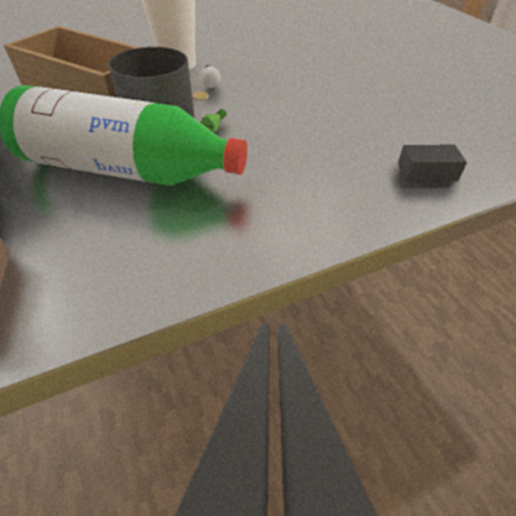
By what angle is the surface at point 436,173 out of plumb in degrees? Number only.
0
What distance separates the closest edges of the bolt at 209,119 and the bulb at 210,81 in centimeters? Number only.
7.3
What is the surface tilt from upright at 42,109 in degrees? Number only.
59
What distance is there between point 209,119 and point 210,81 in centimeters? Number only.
10.4
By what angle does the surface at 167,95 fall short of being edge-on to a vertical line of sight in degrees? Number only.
0
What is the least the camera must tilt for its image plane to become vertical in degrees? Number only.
48
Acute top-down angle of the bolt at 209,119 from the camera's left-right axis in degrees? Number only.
62
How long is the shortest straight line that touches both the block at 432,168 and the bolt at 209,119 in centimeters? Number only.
19.3
